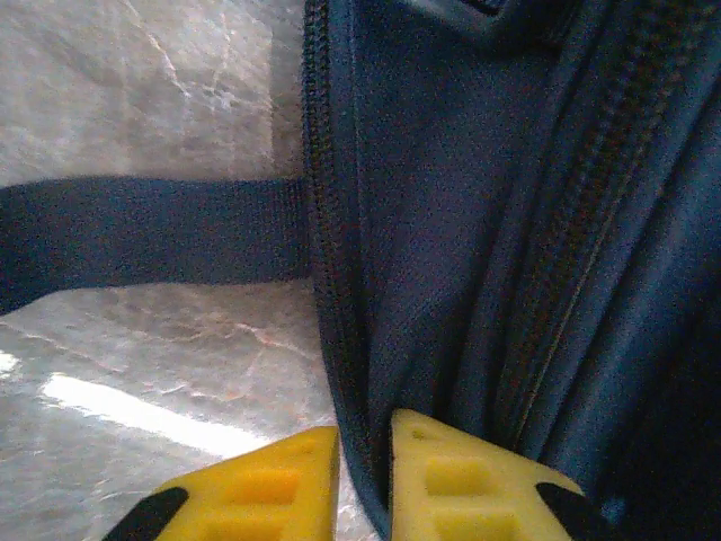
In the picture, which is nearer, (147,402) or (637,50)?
(637,50)

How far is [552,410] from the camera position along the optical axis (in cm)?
8.4

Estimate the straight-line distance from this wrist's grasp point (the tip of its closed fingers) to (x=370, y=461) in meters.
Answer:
0.010

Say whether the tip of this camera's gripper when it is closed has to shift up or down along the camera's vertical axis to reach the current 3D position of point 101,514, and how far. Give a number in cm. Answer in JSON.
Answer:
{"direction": "down", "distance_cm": 2.9}

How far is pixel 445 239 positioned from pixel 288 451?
53mm

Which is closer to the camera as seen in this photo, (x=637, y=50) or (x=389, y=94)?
(x=637, y=50)

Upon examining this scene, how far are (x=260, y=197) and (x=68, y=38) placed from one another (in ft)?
0.157

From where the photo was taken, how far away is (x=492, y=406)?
0.308ft

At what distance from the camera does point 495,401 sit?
9.3 centimetres

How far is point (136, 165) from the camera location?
0.309 ft

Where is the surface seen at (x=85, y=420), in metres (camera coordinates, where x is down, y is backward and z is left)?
(0.036, -0.107, 0.066)

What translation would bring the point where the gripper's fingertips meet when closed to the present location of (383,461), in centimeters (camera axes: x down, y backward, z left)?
(0.7, -0.3, -0.5)

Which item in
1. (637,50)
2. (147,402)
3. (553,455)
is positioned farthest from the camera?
(147,402)

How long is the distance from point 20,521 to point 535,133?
150mm

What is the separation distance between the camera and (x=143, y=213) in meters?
0.097

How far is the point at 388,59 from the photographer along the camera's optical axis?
9.6cm

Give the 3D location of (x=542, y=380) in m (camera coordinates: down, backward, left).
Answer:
(0.021, -0.084, -0.036)

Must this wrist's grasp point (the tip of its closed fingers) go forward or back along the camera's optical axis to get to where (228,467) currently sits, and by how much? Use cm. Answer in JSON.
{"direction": "back", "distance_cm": 2.4}

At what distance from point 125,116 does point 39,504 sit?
9.7 cm

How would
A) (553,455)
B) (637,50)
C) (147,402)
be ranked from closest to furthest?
1. (637,50)
2. (553,455)
3. (147,402)

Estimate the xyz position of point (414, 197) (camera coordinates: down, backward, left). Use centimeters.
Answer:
(-1.6, -9.9, -1.3)

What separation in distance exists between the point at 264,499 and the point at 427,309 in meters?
0.047

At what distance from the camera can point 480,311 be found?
9.6 cm

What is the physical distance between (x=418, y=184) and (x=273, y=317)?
5.0 centimetres

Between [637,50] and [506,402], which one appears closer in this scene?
[637,50]

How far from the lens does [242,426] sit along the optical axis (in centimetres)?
12.1

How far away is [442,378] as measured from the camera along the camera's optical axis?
0.097 m
